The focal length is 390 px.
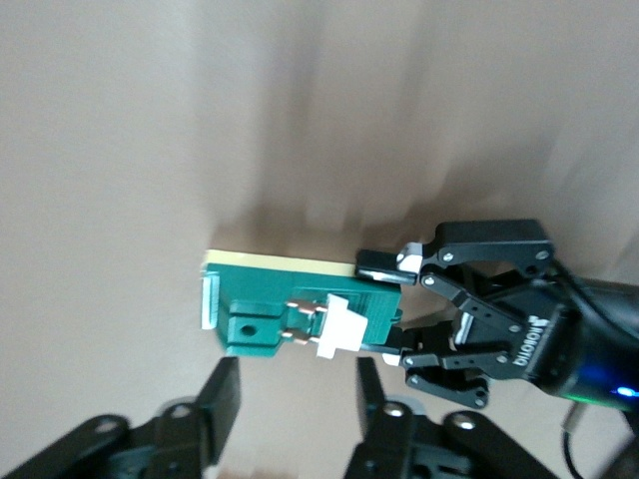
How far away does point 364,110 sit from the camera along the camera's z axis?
20.2 centimetres

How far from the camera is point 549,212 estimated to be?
0.797 ft

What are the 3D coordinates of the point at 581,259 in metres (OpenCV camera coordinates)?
(0.179, 0.013, 0.264)

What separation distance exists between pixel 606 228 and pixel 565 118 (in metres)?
0.089

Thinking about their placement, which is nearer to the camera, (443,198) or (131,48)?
(131,48)

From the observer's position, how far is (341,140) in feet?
0.684

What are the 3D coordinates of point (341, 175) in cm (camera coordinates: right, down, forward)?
(1.1, -3.7, 21.9)

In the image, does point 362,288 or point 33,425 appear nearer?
point 362,288

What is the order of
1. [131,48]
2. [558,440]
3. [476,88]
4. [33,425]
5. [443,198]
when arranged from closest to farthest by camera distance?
[131,48] < [476,88] < [443,198] < [33,425] < [558,440]

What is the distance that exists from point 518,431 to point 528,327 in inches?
8.18

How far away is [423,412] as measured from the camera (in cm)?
30.5

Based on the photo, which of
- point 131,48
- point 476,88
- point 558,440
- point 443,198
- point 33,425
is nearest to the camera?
point 131,48

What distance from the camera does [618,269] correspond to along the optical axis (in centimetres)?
27.1

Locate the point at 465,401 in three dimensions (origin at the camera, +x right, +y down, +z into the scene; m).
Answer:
(0.097, 0.108, 0.258)

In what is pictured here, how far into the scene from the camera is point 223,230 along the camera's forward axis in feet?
0.750

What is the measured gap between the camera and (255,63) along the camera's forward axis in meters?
0.186

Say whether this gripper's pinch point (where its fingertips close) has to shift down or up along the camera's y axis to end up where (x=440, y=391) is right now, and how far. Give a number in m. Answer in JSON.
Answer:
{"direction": "down", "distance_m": 0.041}

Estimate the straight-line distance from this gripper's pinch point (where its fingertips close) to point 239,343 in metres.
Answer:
0.062

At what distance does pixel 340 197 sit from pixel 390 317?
81 mm

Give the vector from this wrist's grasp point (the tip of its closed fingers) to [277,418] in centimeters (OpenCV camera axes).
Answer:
(-2.6, 8.7, 15.4)

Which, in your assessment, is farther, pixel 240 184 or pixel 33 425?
pixel 33 425

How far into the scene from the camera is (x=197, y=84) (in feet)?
0.618

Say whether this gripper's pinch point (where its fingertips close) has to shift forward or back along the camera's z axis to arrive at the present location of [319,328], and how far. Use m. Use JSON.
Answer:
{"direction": "forward", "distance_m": 0.068}

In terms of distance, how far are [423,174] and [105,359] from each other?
249 mm

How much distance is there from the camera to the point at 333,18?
7.08 inches

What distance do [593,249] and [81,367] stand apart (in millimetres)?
366

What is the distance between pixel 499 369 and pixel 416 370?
5.2 centimetres
